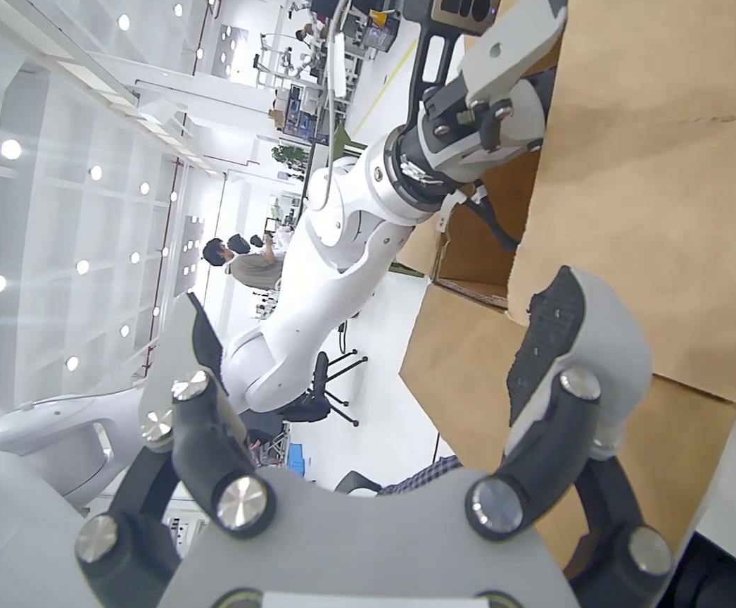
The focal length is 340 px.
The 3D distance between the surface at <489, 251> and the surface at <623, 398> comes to 0.356 m.
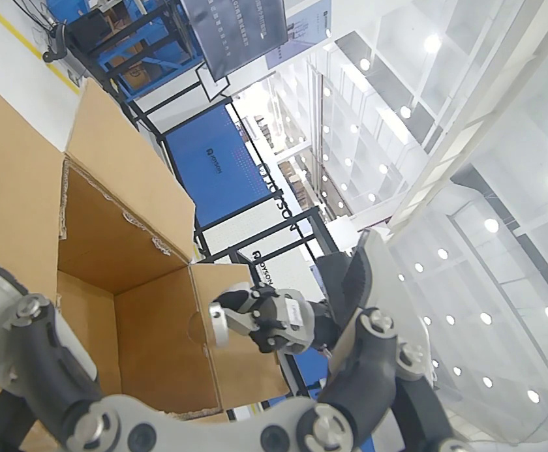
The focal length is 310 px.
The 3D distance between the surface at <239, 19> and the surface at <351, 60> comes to 5.088 m.
